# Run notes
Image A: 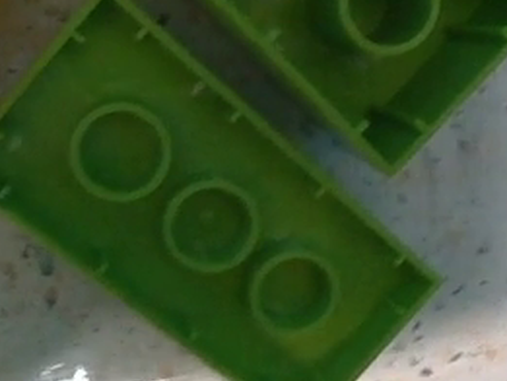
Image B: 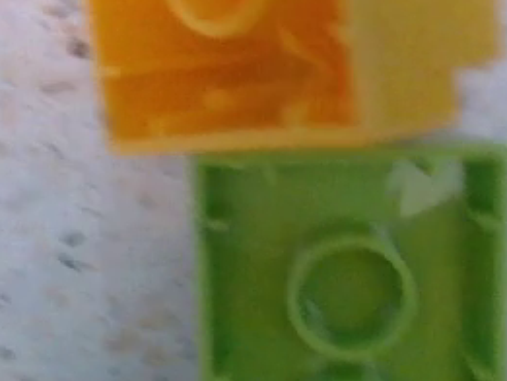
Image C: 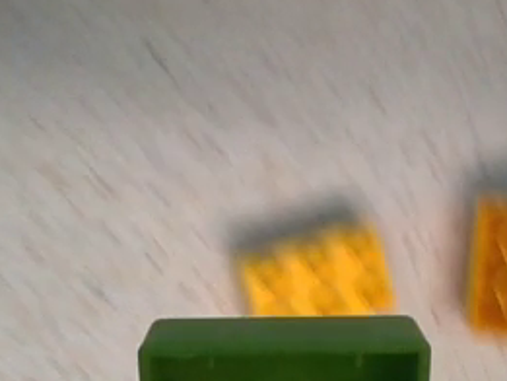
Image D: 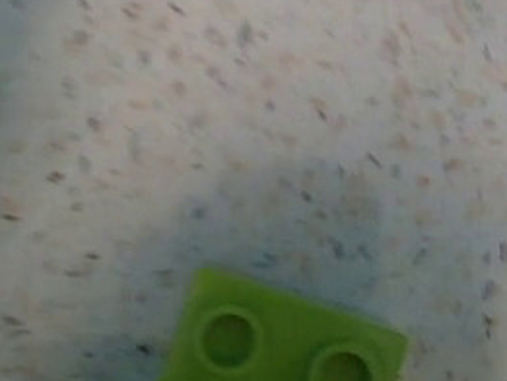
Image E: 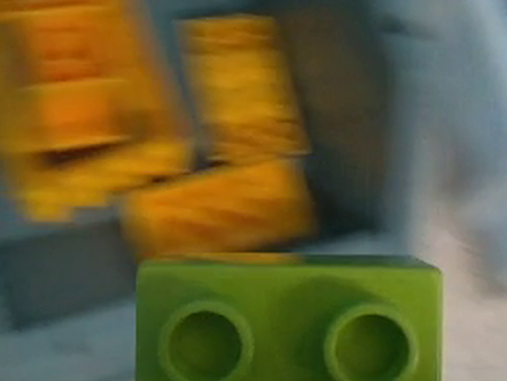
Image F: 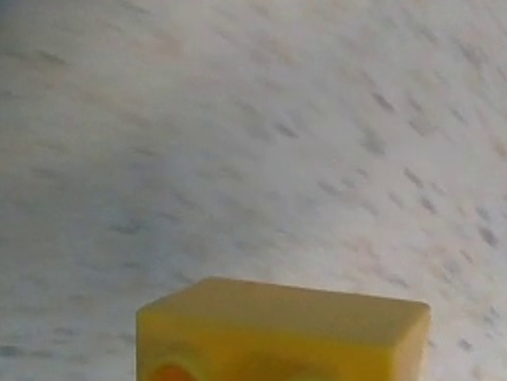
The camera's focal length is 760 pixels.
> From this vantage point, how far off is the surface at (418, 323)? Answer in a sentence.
From where the picture was taken, the surface at (418, 323) is about 9.2 cm away.
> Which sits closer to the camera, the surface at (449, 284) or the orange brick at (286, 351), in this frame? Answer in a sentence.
Of the surface at (449, 284) and the orange brick at (286, 351), nearest the camera position is the orange brick at (286, 351).
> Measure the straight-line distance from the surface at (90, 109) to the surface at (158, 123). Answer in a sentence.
The distance separating the surface at (90, 109) and the surface at (158, 123) is roughly 1.6 cm.
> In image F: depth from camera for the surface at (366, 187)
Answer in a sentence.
The range from the camera to the surface at (366, 187) is 17.6 cm.
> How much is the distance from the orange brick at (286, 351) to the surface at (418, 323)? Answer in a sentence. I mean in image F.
Going straight from the orange brick at (286, 351) to the surface at (418, 323) covers 1.9 cm.
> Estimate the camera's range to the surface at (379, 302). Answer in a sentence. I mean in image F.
The z-distance from the camera to the surface at (379, 302) is 9.9 cm.
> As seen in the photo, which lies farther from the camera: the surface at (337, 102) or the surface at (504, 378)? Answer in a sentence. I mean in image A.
Given the surface at (337, 102) and the surface at (504, 378), the farther one from the lens is the surface at (504, 378).
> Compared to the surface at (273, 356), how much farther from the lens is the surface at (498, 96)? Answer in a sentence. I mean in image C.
Taking the surface at (273, 356) as the reference, the surface at (498, 96) is farther away by 20.4 cm.
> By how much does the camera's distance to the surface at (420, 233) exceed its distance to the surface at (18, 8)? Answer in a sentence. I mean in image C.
From the camera, the surface at (420, 233) is more distant than the surface at (18, 8) by 3.8 cm.
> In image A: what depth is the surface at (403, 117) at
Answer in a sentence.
The surface at (403, 117) appears at a camera distance of 9.8 cm.
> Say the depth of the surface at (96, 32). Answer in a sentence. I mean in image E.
The surface at (96, 32) lies at roughly 29.0 cm from the camera.
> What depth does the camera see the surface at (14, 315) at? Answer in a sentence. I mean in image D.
The distance between the lens and the surface at (14, 315) is 12.4 cm.
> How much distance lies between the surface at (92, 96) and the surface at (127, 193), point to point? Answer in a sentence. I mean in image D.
Measured in 3D, the distance from the surface at (92, 96) to the surface at (127, 193) is 1.7 cm.
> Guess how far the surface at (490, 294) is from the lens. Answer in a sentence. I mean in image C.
The camera sees the surface at (490, 294) at a depth of 26.4 cm.
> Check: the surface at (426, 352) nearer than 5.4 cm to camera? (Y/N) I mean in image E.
N
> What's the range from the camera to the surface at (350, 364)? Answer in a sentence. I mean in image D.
Judging by eye, the surface at (350, 364) is 10.2 cm from the camera.
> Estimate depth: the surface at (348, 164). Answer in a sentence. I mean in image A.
Measured from the camera, the surface at (348, 164) is 11.9 cm away.
